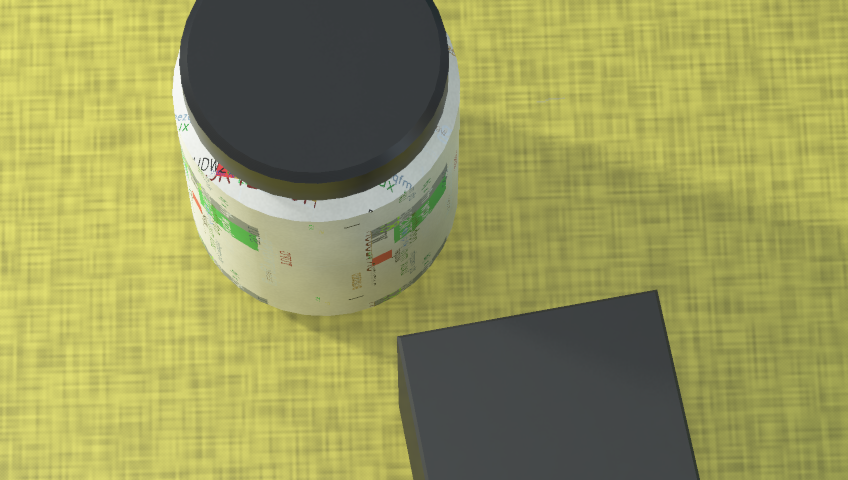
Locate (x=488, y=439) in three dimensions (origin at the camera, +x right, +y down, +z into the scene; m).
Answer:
(0.015, 0.047, 0.833)

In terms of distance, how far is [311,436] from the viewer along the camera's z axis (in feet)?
2.93

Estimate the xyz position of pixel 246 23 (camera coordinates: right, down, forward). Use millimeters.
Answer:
(-42, -51, 830)

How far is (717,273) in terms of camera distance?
90.8 cm

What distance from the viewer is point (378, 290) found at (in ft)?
2.92

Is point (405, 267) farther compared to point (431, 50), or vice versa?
point (405, 267)

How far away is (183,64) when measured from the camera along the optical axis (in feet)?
2.71

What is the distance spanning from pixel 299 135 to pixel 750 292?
5.79 inches

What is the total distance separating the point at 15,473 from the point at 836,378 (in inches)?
8.28

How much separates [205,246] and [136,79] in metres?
0.05

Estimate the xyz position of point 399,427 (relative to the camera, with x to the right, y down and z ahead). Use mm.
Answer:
(-6, 48, 894)

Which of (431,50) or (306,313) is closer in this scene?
(431,50)

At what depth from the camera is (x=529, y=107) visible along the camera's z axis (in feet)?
3.03

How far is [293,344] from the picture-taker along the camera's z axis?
901 millimetres

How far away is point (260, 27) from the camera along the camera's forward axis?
829 mm

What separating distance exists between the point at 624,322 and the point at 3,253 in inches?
6.75

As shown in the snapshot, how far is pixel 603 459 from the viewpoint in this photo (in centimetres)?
83.1

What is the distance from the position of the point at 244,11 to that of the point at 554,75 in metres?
0.12

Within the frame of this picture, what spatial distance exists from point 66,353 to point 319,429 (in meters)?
0.07

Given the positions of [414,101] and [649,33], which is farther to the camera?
[649,33]

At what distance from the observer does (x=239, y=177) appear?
829 millimetres
